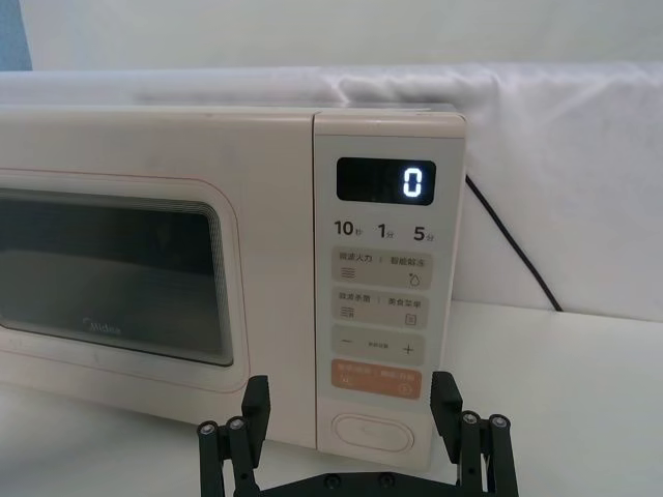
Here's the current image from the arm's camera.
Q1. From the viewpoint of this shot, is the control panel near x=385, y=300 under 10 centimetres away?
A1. no

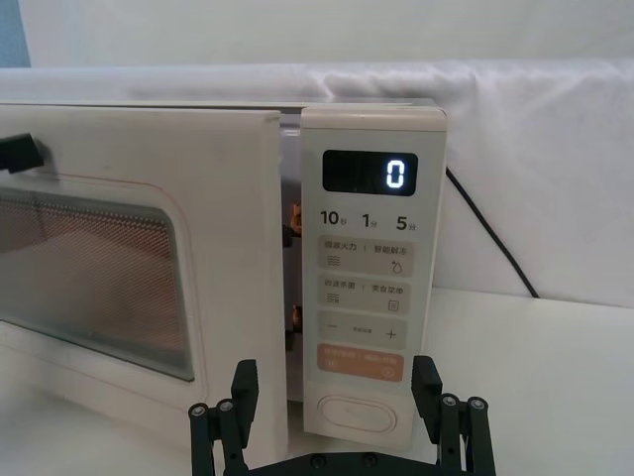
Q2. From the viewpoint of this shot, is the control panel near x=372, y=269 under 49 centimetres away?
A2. yes

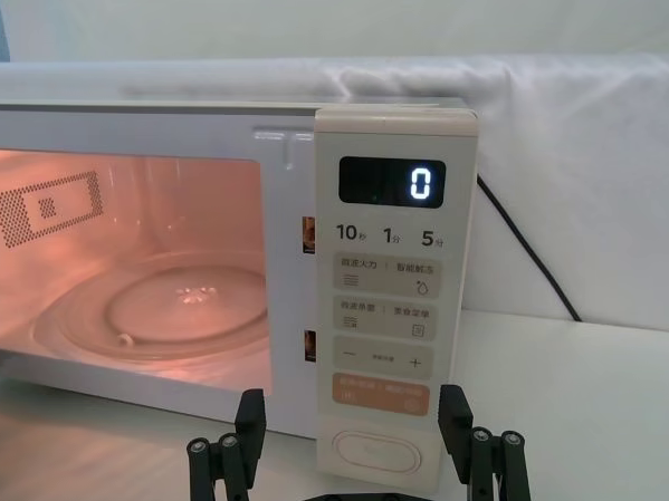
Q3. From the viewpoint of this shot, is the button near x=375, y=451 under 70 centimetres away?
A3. yes

